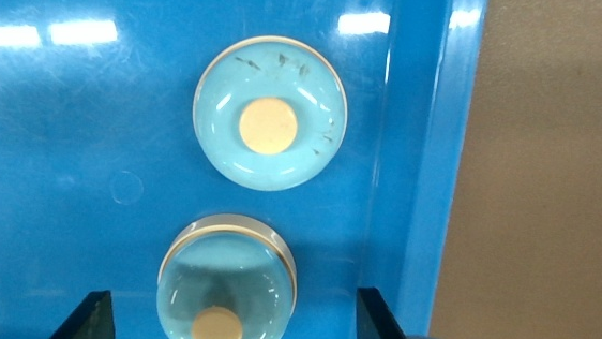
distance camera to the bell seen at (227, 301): 16 cm
